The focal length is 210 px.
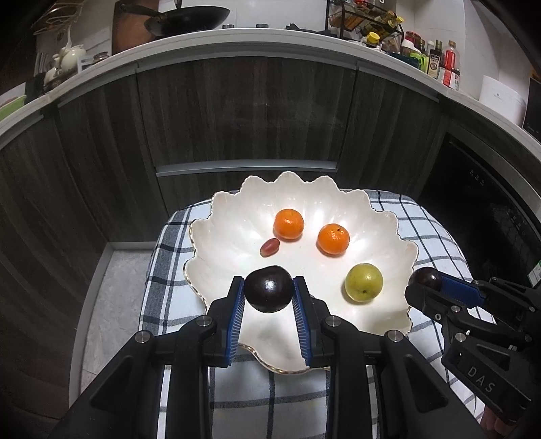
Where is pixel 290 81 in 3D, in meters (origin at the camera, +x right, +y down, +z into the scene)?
(0.059, -0.381, 0.433)

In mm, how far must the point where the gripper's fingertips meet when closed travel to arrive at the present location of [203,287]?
92

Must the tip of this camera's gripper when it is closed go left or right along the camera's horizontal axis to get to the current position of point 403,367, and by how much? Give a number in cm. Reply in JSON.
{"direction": "right", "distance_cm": 4.4}

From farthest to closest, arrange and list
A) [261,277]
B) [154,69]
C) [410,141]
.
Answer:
[410,141]
[154,69]
[261,277]

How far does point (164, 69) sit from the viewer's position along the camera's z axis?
360 mm

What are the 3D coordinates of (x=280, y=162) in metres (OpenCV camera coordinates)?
(0.038, -0.205, 0.608)

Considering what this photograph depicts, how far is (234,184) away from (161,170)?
244 mm

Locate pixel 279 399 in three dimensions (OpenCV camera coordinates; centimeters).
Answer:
(1.2, 17.3, 15.9)

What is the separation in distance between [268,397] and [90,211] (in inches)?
36.32

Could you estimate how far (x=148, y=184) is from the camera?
0.60m

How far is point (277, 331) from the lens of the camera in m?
0.21

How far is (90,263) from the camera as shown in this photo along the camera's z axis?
63.5 centimetres

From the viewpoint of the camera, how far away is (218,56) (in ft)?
1.20

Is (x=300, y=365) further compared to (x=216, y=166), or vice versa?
(x=216, y=166)

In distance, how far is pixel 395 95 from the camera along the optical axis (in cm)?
44.2

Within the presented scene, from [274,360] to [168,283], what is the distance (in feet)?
0.56

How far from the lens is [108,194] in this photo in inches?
23.66

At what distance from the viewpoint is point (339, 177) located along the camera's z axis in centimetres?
66.3

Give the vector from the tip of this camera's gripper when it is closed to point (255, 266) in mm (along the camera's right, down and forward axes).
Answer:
(-17, 13, 140)

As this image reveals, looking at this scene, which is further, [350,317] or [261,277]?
[350,317]

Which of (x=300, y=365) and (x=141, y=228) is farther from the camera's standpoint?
(x=141, y=228)

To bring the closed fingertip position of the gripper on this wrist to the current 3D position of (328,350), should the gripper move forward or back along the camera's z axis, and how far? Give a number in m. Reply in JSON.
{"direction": "back", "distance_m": 0.068}

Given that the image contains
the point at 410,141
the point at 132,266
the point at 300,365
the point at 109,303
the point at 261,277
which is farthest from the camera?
the point at 132,266

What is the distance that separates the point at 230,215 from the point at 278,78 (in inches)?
15.75

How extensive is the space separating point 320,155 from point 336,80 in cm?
24.4

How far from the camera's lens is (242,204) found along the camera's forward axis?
29.9 centimetres

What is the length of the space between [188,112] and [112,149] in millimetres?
286
